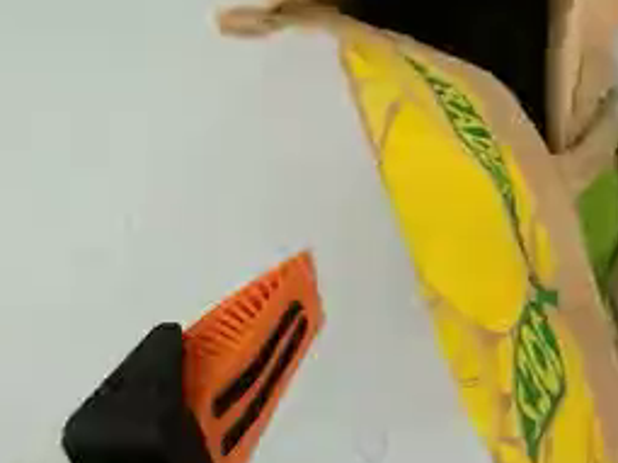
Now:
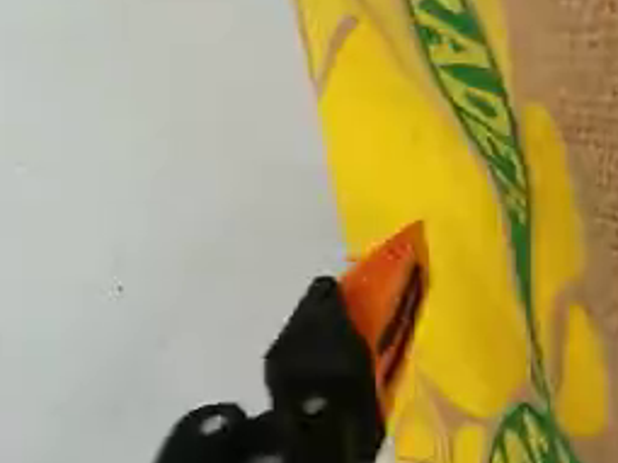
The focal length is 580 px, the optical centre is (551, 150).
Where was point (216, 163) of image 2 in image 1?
[320, 205]
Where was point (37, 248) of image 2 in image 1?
[209, 275]
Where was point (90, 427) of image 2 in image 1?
hidden
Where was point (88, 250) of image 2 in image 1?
[242, 273]
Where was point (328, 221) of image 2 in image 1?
[396, 235]
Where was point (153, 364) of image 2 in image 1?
hidden
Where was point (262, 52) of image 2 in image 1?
[342, 128]
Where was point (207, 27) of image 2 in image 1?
[306, 118]
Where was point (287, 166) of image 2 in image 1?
[365, 201]
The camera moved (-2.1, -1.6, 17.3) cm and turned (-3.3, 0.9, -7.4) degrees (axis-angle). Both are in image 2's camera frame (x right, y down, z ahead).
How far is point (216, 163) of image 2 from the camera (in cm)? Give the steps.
In image 1: (320, 205)
Lens distortion: small
Corrected for the turn = (320, 205) rotated by (3.3, -0.9, 7.4) degrees = (307, 141)
Parallax in x = 307 - 216 = 91 px
Pixels from centre = 307 - 551 = -244 px
Depth = (focal length * move right - pixels from centre * move ahead) / parallax = (580 * (-2.1) - (-244) * 17.3) / 91 = (-1218 - (-4221.2)) / 91 = 3003.2 / 91 = 33.0 cm
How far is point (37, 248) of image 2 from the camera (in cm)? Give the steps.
In image 1: (209, 275)
Lens distortion: too large to triangulate
Depth ≈ 32.6 cm
